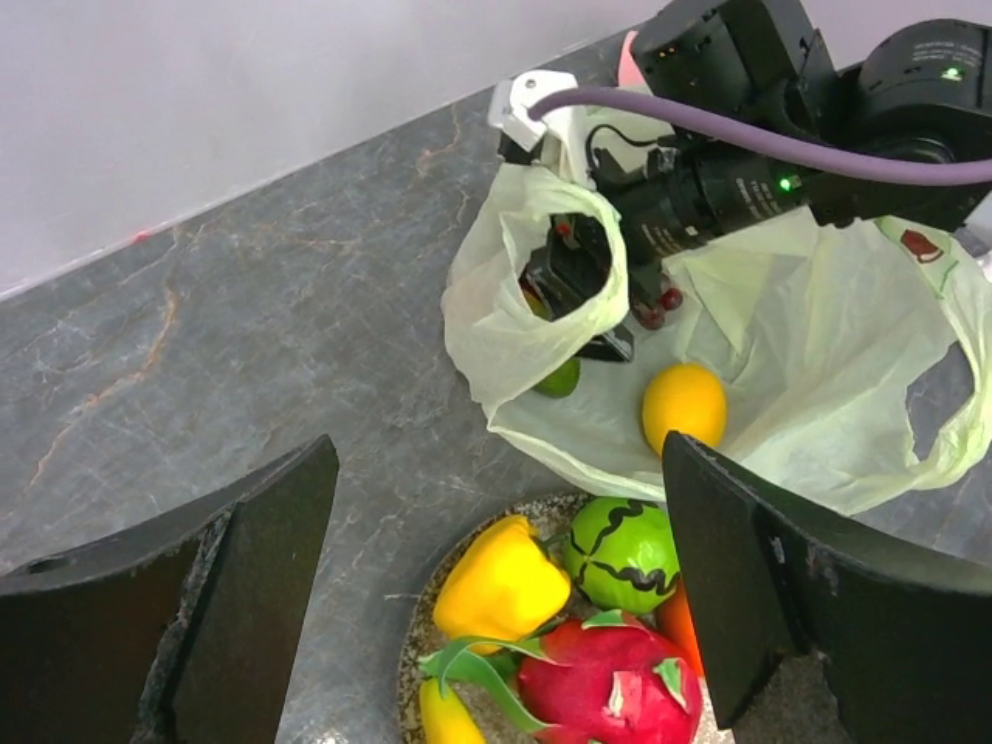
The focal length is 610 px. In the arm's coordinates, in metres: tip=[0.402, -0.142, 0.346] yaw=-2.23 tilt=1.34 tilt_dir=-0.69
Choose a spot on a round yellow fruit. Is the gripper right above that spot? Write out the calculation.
Round yellow fruit: at (684, 406)
Spot straight below the gripper: (450, 589)
Error right in the picture ~ 0.180 m
Error up in the picture ~ 0.140 m
Picture right, in the arm's axes = (cos(yaw), sin(yaw)) = (cos(-2.23), sin(-2.23)) = (-0.612, -0.790)
Picture up, in the arm's axes = (-sin(yaw), cos(yaw)) = (0.790, -0.612)
Move = error right * picture right + error up * picture up = 0.180 * (-0.612, -0.790) + 0.140 * (0.790, -0.612) = (0.000, -0.228) m
Goal = tip + move = (0.402, -0.142) + (0.000, -0.228) = (0.402, -0.370) m
Distance to move = sqrt(0.000**2 + (-0.228)**2) = 0.228 m
Lined up (within 0.02 m)? 0.228 >= 0.02, so no
